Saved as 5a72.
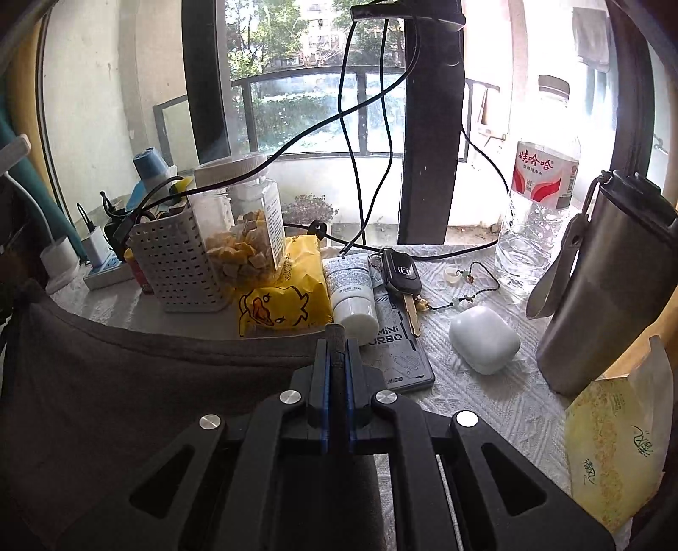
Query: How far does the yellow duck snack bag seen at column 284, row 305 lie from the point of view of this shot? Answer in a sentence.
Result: The yellow duck snack bag seen at column 284, row 305 appears at a camera distance of 21.0 cm.
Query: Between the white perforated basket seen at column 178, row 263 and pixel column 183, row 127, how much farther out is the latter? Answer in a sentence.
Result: Pixel column 183, row 127 is more remote from the camera than the white perforated basket seen at column 178, row 263 by 126.6 cm.
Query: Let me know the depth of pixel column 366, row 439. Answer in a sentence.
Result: From the look of it, pixel column 366, row 439 is 6.4 cm from the camera.
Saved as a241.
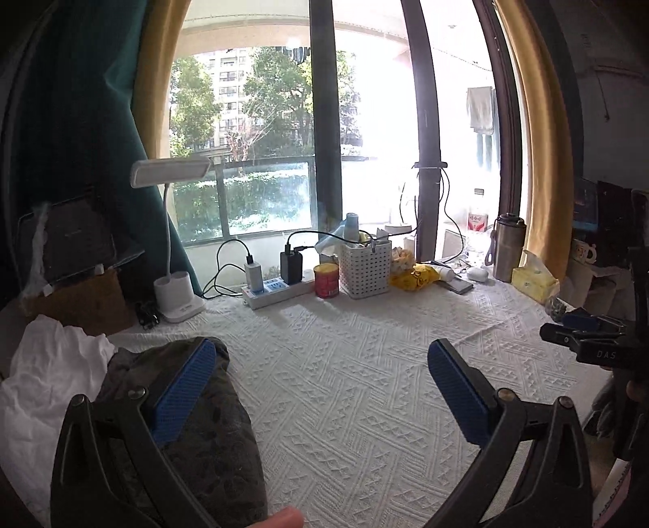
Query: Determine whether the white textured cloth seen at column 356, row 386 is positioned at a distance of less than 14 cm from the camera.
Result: nope
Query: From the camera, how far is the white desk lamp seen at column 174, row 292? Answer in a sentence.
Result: From where the picture was taken, the white desk lamp seen at column 174, row 292 is about 47.2 cm away.
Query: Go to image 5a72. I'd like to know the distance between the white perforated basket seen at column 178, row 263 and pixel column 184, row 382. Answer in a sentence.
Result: The vector from the white perforated basket seen at column 178, row 263 to pixel column 184, row 382 has a length of 12.0 cm.
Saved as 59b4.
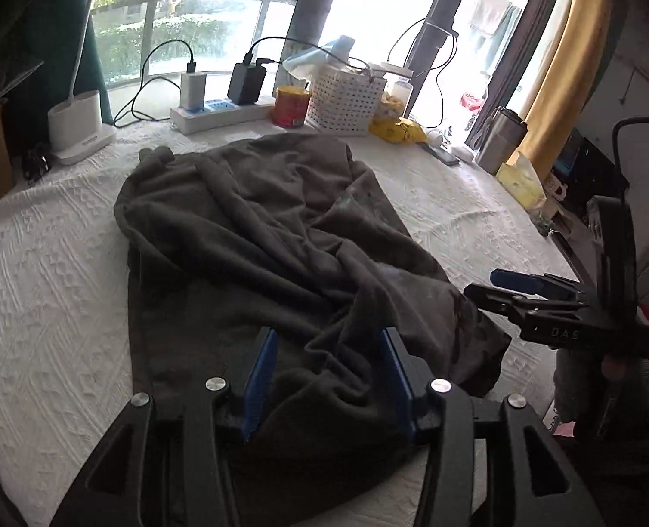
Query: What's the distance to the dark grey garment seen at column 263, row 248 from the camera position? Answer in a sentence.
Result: Measured from the camera, the dark grey garment seen at column 263, row 248 is 17.8 cm away.
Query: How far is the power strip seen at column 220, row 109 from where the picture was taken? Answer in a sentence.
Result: The distance from the camera to the power strip seen at column 220, row 109 is 32.2 cm.
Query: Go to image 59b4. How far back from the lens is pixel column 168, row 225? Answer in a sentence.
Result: Pixel column 168, row 225 appears at a camera distance of 16.3 cm.
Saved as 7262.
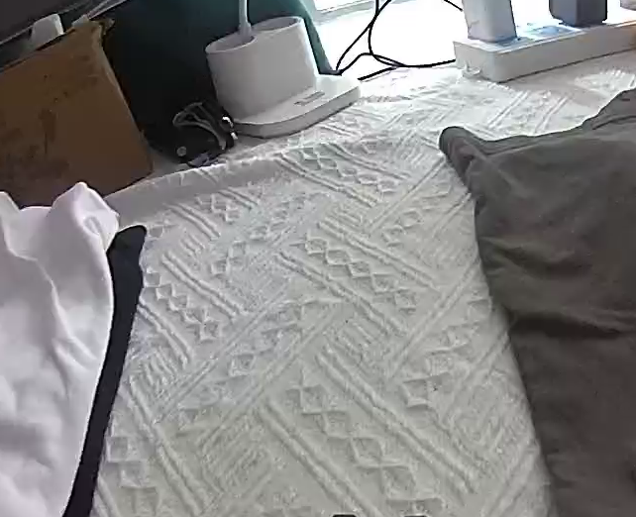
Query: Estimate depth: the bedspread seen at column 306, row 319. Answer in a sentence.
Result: From where the picture was taken, the bedspread seen at column 306, row 319 is about 26.9 cm away.
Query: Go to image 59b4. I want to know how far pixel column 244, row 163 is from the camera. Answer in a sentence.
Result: The depth at pixel column 244, row 163 is 22.8 cm.
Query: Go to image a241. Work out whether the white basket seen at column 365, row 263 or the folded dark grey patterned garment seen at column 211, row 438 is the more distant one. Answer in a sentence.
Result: When the white basket seen at column 365, row 263 and the folded dark grey patterned garment seen at column 211, row 438 are compared by camera distance, the farther is the white basket.
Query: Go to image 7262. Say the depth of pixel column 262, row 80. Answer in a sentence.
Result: The camera sees pixel column 262, row 80 at a depth of 47.9 cm.
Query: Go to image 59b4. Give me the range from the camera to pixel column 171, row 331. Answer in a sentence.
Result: The range from the camera to pixel column 171, row 331 is 13.9 cm.
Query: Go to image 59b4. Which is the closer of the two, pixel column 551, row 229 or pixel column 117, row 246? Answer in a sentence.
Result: Between pixel column 551, row 229 and pixel column 117, row 246, the lens is nearest to pixel column 117, row 246.
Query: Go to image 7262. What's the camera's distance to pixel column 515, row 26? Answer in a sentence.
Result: The camera sees pixel column 515, row 26 at a depth of 46.5 cm.
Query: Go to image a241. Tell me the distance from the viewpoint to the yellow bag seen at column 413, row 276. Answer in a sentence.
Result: Relative to the camera, the yellow bag seen at column 413, row 276 sits at a depth of 53.6 cm.
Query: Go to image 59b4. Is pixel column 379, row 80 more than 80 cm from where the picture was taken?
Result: nope
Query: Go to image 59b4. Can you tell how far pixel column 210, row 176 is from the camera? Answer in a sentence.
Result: Seen from the camera, pixel column 210, row 176 lies at a depth of 20.0 cm.
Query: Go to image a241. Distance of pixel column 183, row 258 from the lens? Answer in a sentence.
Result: The distance between the lens and pixel column 183, row 258 is 51.1 cm.
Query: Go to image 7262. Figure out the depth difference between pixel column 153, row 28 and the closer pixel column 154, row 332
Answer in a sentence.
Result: The distance from the camera to pixel column 153, row 28 minus the distance to pixel column 154, row 332 comes out to 17.9 cm.
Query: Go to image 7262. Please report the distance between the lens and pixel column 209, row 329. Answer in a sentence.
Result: The camera sees pixel column 209, row 329 at a depth of 28.4 cm.
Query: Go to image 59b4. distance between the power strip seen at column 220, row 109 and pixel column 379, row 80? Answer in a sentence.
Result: Going straight from the power strip seen at column 220, row 109 to pixel column 379, row 80 covers 25.2 cm.
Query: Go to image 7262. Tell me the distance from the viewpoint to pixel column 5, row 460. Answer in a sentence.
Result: The picture puts pixel column 5, row 460 at a depth of 21.6 cm.
